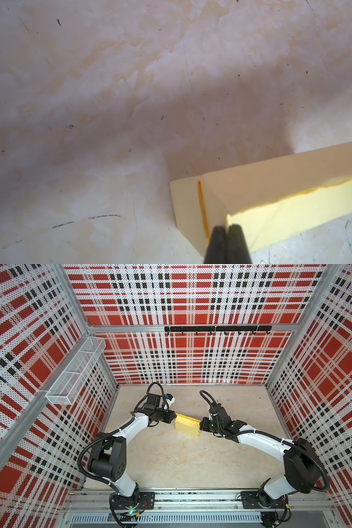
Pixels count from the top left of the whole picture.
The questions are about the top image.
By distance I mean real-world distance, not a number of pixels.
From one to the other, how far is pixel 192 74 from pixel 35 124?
14.5cm

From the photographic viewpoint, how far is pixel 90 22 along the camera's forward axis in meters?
0.23

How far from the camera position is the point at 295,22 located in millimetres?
283

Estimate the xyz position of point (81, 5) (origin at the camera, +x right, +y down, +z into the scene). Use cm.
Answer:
(-9.0, -11.9, 23.7)

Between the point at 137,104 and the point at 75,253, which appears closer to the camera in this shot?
the point at 75,253

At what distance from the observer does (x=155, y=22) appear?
246mm

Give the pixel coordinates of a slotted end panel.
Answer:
[191, 212]

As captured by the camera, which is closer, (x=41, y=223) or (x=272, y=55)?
(x=41, y=223)

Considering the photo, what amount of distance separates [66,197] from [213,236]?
0.15 meters

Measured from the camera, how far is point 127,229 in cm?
20.7

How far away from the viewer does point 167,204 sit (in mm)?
214

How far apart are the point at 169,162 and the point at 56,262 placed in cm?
10.7

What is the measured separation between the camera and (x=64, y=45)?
0.745ft

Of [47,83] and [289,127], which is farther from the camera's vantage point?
[289,127]

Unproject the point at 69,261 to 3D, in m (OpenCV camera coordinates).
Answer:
(-0.078, 0.092, 0.198)

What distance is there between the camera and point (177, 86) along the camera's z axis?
23.7 cm

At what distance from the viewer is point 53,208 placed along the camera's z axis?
0.20 meters

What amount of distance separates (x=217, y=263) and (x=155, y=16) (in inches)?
9.46
